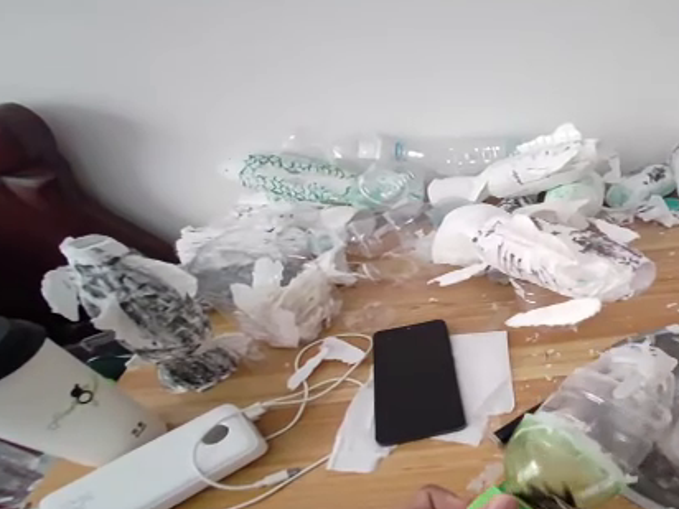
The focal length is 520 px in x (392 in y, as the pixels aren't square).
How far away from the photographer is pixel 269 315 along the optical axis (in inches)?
21.92

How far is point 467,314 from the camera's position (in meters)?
0.540

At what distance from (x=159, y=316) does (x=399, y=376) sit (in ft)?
0.667

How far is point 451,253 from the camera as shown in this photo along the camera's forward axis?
493 millimetres

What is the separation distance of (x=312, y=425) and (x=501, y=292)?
25.3cm

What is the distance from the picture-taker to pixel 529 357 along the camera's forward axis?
0.459 meters

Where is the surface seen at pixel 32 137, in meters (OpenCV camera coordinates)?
(-0.309, -0.165, 0.752)

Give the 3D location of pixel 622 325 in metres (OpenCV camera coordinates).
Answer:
(0.264, 0.091, 0.453)

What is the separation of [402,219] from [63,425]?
0.419 meters

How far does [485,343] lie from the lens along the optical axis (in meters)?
0.493

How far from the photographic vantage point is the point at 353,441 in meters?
0.448

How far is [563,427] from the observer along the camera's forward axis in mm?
225

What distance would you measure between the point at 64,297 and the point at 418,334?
27.8 centimetres

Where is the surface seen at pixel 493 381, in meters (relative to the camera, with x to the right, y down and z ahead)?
(0.130, 0.150, 0.448)

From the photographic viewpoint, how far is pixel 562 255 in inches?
13.70

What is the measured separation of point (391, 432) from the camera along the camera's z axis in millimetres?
440

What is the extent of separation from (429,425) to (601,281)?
0.220 meters
